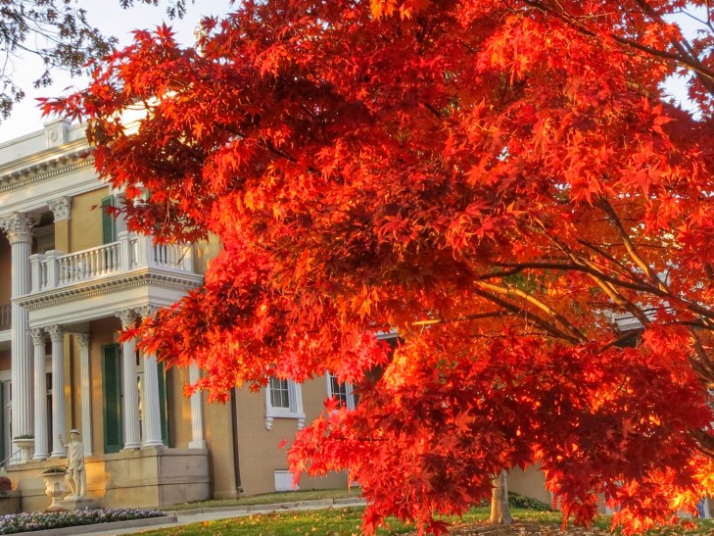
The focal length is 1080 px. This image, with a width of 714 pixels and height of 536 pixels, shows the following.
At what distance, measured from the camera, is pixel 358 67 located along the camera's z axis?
19.1ft

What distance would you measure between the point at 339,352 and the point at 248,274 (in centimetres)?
87

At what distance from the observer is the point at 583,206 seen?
583cm

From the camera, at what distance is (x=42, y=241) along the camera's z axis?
3179cm

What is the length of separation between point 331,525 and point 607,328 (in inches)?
291

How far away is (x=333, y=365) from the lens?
6790 mm

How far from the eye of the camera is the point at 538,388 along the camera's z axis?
5.34 meters

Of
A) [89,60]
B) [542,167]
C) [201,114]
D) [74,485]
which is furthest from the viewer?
[74,485]

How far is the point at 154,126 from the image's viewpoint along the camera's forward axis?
5783mm

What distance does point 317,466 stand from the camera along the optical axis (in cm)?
690

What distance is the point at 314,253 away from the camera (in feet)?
15.0

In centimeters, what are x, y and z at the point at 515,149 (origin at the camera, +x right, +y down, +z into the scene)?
(72, -54, 490)

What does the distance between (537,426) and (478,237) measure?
44.6 inches

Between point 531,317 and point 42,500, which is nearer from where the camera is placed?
point 531,317

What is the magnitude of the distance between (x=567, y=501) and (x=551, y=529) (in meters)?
9.26

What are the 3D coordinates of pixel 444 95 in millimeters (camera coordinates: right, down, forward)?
(491, -971, 6072)

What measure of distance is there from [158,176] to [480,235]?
225 centimetres

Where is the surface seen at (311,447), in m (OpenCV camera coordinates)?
(-0.29, 1.14, 6.86)

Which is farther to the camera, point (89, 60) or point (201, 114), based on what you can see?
point (89, 60)

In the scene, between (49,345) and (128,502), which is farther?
(49,345)

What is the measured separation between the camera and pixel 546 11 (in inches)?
212

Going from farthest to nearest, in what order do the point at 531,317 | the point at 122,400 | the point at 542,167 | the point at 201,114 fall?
the point at 122,400, the point at 531,317, the point at 201,114, the point at 542,167

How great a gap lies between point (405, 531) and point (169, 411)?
1462 centimetres
